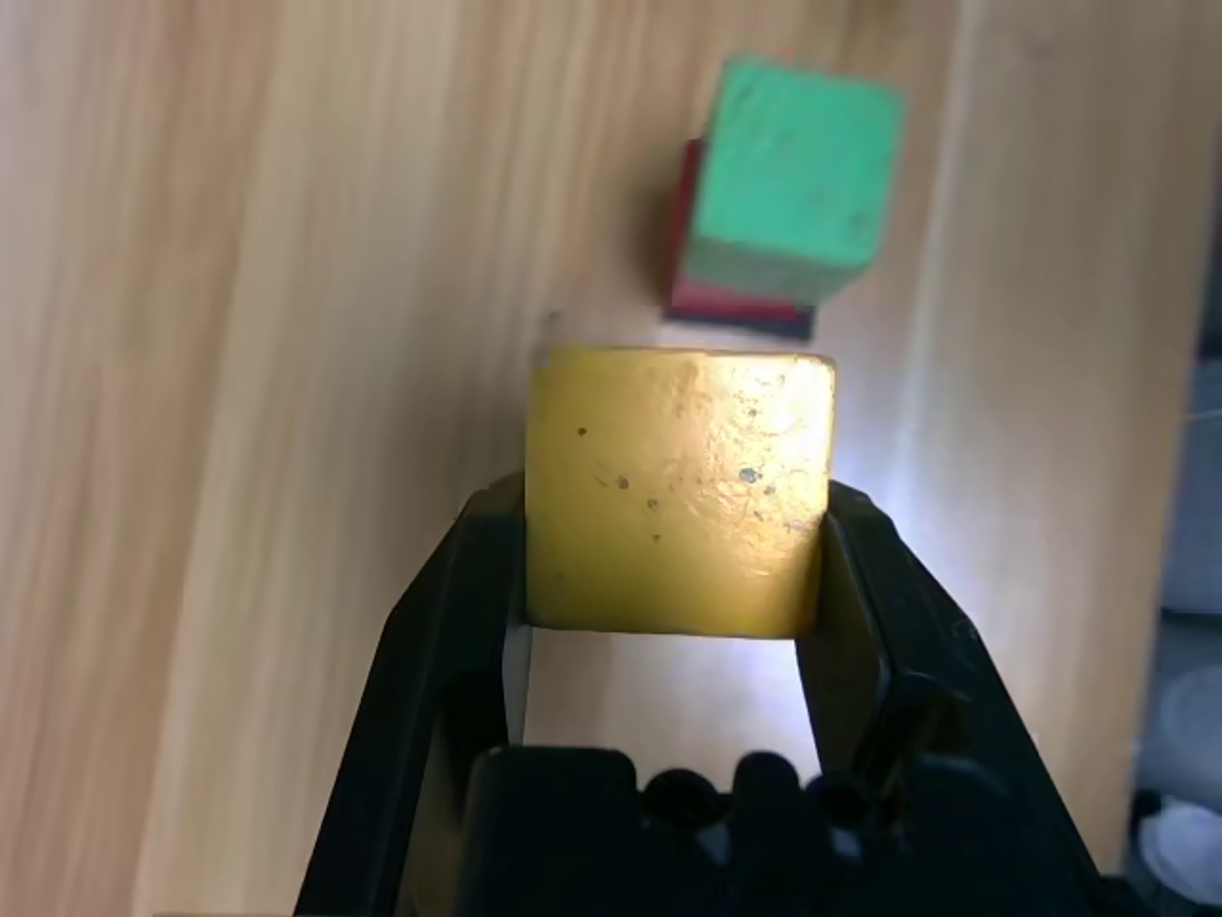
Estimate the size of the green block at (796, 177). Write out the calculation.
Physical size ≈ 5.3 cm
Edge pixels: (772, 295), (819, 72)
Apparent size = √((819 - 772)² + (295 - 72)²) = 228 px
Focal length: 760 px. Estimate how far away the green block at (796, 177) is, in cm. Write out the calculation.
Distance = focal length · physical size / apparent size = 760 · 5.3 / 228 = 17.7 cm
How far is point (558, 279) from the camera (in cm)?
24.5
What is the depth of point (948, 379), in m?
0.240
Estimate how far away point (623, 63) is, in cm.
24.6
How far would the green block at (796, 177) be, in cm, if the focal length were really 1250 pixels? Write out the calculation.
Distance = focal length · physical size / apparent size = 1250 · 5.3 / 228 = 29.1 cm
